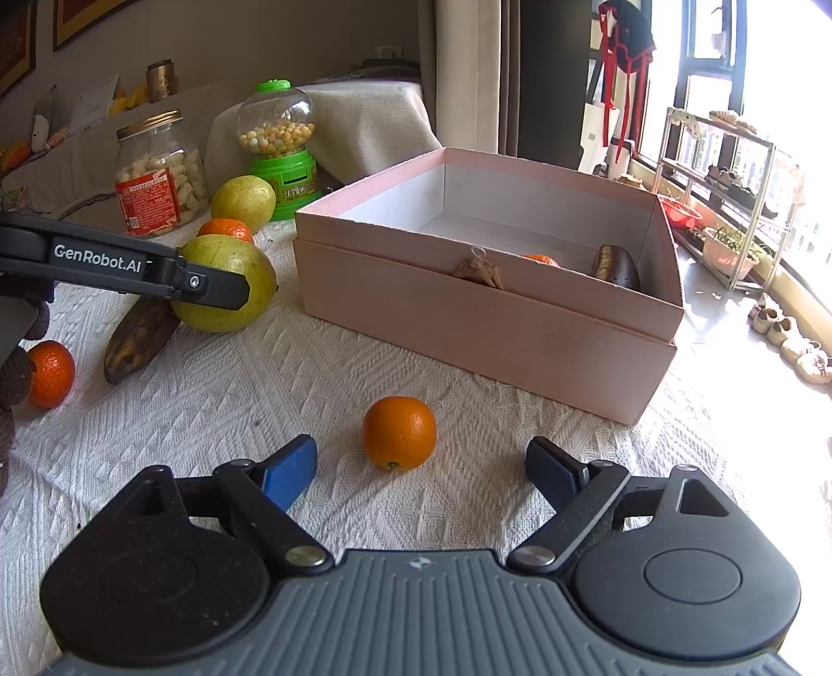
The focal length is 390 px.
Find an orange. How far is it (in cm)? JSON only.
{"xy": [400, 426], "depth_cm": 14.1}
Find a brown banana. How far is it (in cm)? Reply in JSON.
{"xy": [148, 325], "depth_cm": 19.2}
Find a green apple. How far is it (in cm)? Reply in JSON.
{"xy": [244, 198], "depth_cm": 30.7}
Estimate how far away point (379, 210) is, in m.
0.27
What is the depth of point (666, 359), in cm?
14.0
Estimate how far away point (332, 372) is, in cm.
19.8
